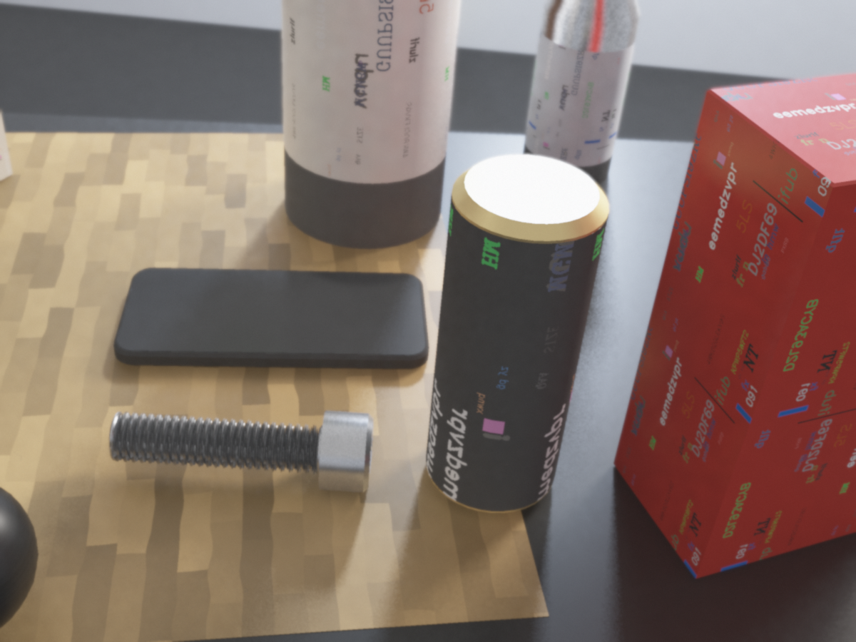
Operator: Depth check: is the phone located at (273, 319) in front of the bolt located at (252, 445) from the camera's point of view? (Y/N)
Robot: N.
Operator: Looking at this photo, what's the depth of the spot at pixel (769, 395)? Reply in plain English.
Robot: Its depth is about 33.6cm.
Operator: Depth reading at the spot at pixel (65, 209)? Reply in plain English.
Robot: Depth: 56.2cm.
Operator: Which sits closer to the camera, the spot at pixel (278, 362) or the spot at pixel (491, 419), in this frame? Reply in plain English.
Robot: The spot at pixel (491, 419), it seems.
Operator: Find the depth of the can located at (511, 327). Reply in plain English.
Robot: 34.9cm, roughly.
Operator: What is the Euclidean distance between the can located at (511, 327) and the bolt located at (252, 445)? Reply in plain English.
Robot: roughly 11.8cm
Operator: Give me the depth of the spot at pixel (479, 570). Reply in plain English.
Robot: Somewhere near 38.6cm.
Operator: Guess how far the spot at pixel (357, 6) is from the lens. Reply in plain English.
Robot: Estimated at 47.2cm.
